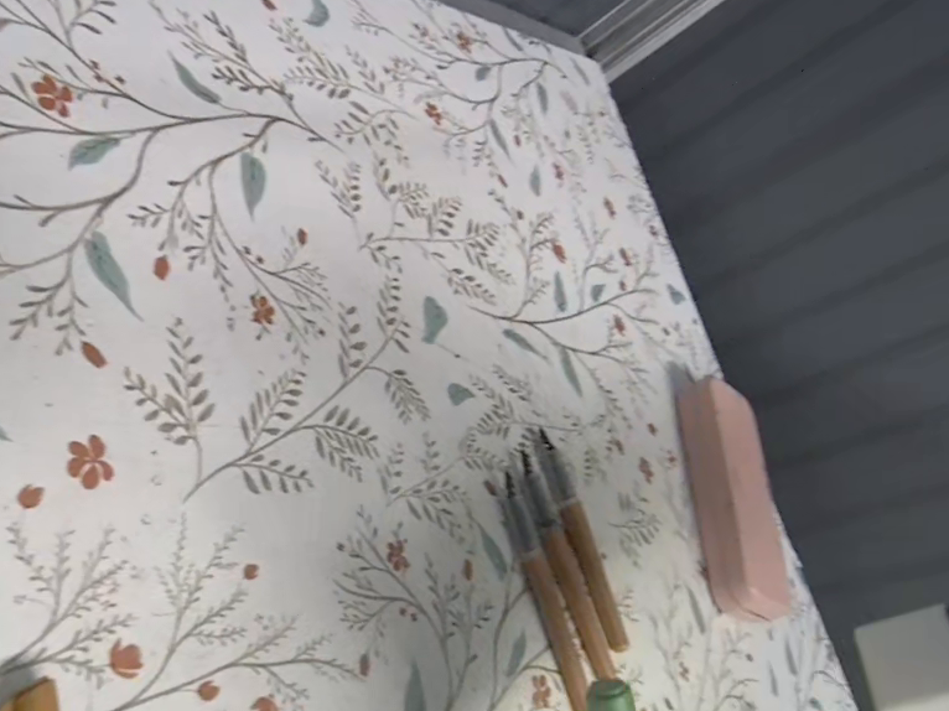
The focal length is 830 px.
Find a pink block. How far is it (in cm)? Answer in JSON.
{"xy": [729, 508], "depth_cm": 56.9}
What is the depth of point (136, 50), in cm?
34.1
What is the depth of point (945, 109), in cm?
63.8
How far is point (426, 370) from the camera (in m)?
0.414
